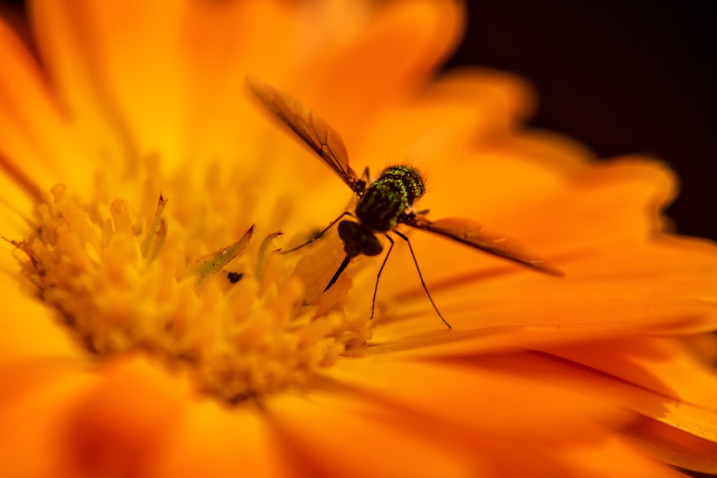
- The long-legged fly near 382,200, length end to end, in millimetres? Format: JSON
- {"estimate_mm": 12}
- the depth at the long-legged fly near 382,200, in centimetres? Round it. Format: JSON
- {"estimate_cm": 4}
